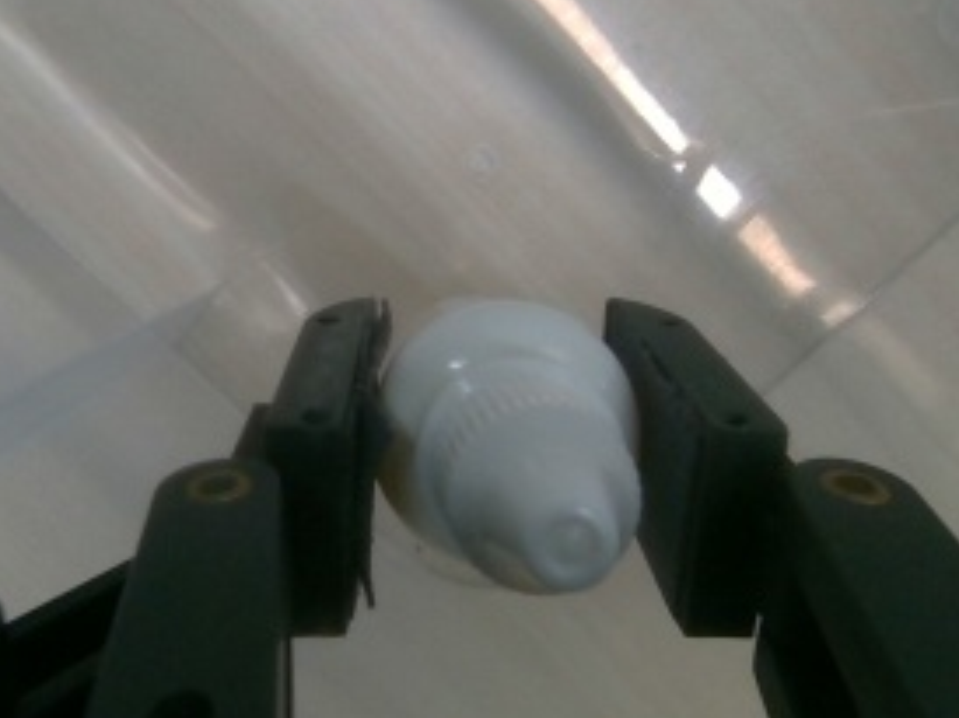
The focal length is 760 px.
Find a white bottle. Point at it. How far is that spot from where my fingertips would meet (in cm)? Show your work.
Where the fingertips would meet: at (479, 352), depth ~ 11.2 cm
White bottle: at (509, 467), depth ~ 7.1 cm
Ahead = object depth - fingertip depth = 7.1 - 11.2 = -4.1 cm
Right of the fingertips ~ 0.0 cm
Down from the fingertips ~ 0.8 cm
Total distance = sqrt(ahead**2 + right**2 + down**2) = sqrt((-4.1)**2 + 0.0**2 + 0.8**2) = 4.2 cm
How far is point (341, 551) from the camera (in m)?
0.074
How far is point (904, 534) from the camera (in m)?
0.062
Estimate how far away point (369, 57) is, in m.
0.143
